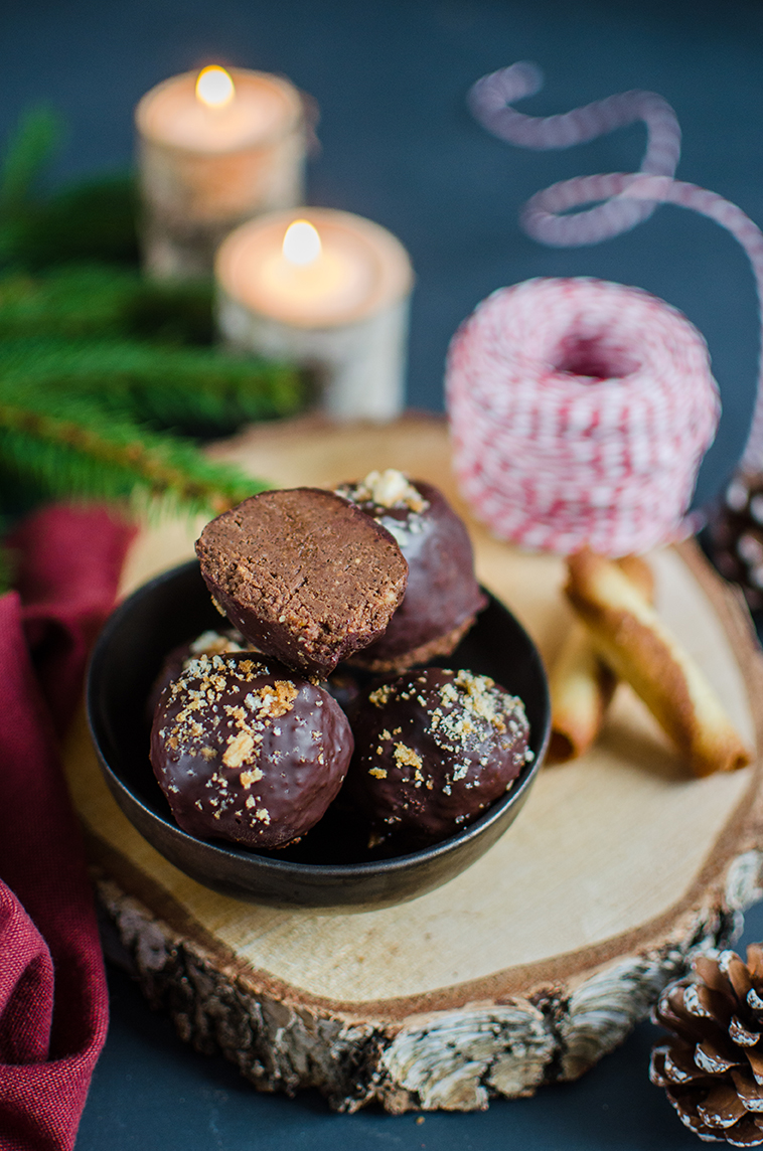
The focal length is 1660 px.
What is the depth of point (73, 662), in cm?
40.1
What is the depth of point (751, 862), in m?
0.386
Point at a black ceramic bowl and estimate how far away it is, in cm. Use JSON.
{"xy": [312, 857], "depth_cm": 34.8}
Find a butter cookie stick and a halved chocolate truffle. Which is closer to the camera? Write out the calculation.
Butter cookie stick: pixel (652, 663), depth ≈ 40.1 cm
Halved chocolate truffle: pixel (304, 576), depth ≈ 32.4 cm
Depths: 32.4 < 40.1
Closer to the camera: halved chocolate truffle
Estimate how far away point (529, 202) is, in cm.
67.6
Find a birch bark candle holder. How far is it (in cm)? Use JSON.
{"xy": [321, 305], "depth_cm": 50.3}
